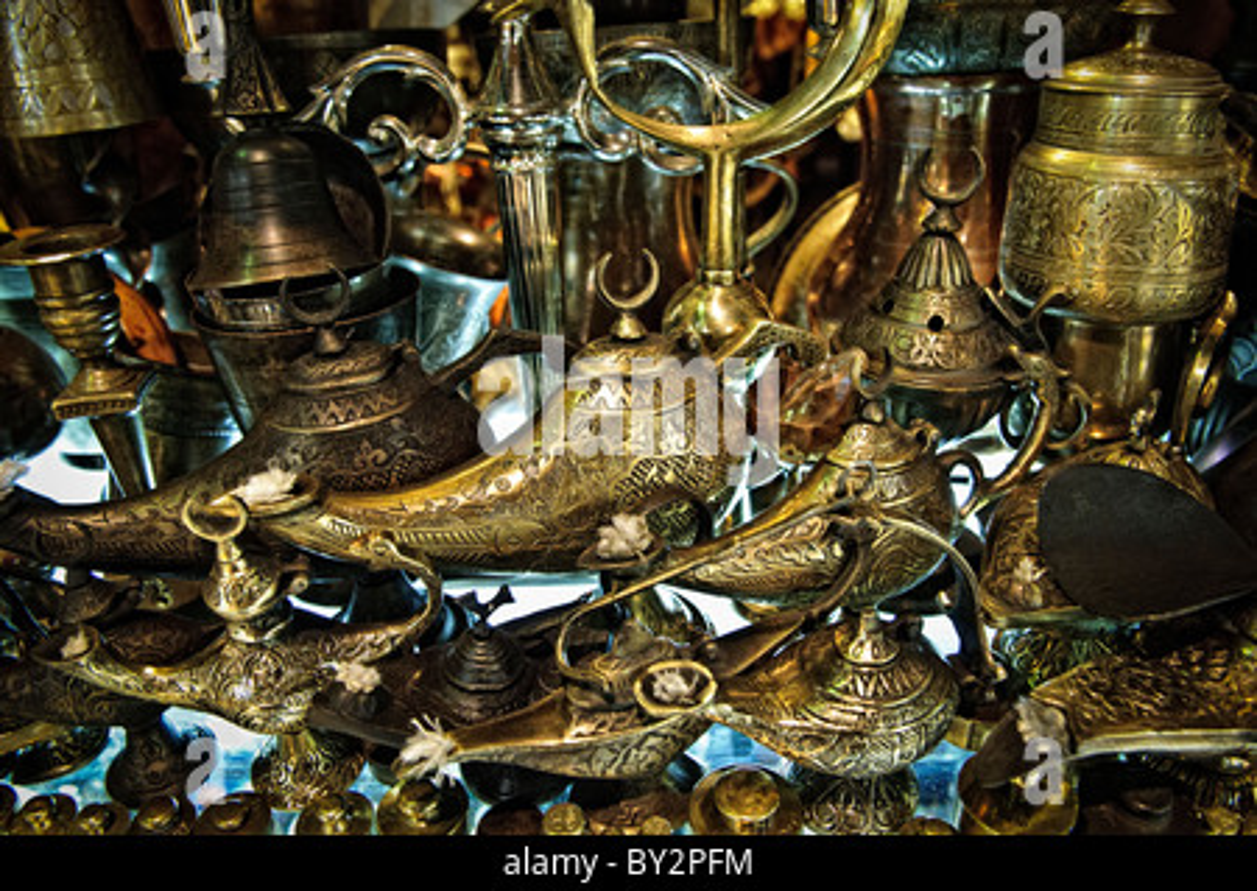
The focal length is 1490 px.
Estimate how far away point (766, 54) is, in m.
1.077
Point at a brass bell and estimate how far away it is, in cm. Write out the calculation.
Location: (272, 216)
Endpoints: (213, 166), (350, 275)
Apparent size = sqrt((350 - 213)^2 + (275 - 166)^2) = 175 px
True size: about 9.0 cm
Distance from the camera = focal length * true size / apparent size = 1490 * 9.0 / 175 = 76.6 cm
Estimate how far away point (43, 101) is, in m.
0.824
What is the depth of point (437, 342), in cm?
91.7
